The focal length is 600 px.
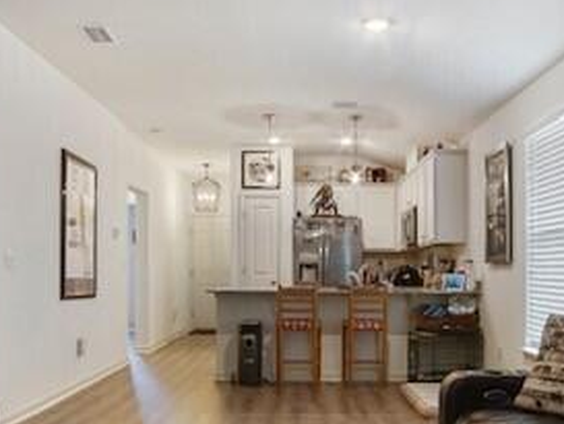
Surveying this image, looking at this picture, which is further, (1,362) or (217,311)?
(217,311)

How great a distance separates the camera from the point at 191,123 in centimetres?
661

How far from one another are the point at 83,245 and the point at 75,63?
1541 millimetres

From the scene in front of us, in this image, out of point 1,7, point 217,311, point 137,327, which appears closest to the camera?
point 1,7

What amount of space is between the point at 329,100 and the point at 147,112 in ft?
6.12

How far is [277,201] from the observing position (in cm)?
771

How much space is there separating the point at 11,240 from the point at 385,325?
10.9 ft

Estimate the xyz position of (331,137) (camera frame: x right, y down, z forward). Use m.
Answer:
(0.61, -0.88, 7.34)

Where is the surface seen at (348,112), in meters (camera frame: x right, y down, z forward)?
(0.68, -0.99, 6.17)

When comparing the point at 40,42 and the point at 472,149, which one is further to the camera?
the point at 472,149

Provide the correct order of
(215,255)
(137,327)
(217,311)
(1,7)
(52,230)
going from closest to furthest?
(1,7), (52,230), (217,311), (137,327), (215,255)

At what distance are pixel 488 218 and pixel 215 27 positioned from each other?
302 cm

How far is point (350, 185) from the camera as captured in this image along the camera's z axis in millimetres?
8422

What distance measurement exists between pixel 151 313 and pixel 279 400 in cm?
360

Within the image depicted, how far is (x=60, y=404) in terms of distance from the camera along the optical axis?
4.58 m

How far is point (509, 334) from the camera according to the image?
16.2 ft

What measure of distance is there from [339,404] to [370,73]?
2.66 metres

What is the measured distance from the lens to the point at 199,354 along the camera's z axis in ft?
24.5

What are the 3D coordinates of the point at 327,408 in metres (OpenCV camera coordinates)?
(0.36, 1.52, 4.51)

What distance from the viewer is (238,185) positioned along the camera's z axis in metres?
7.72

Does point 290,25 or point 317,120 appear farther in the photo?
point 317,120

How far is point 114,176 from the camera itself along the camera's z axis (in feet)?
21.1

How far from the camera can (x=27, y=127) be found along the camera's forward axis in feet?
14.6
